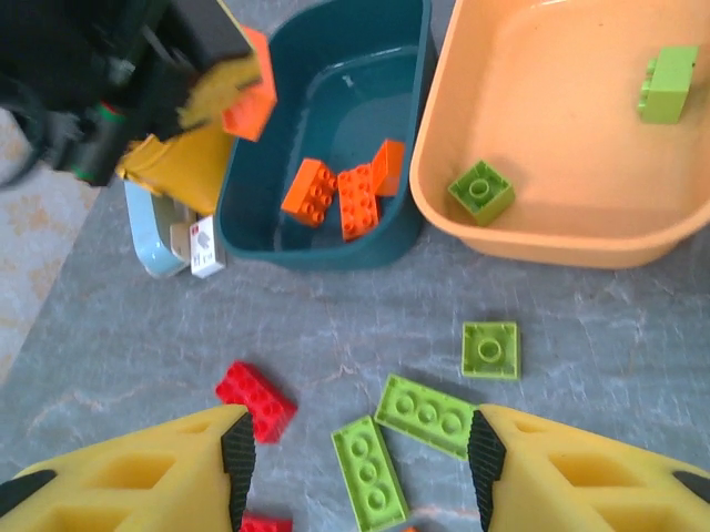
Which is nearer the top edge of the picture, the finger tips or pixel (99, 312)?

Pixel (99, 312)

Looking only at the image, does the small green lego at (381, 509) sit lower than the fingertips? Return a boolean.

True

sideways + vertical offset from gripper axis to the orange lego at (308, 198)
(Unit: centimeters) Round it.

4cm to the left, then 4cm down

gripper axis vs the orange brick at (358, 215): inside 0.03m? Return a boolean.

False

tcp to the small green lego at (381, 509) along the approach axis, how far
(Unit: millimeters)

101mm

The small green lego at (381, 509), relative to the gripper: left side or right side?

Right

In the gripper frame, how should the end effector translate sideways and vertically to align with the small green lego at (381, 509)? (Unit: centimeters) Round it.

1cm to the right, then 18cm down

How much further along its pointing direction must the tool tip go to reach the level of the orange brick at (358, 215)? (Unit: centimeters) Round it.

26cm

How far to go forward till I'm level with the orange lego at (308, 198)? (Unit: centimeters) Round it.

27cm

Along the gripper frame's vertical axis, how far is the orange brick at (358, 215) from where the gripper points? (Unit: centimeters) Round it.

5cm down

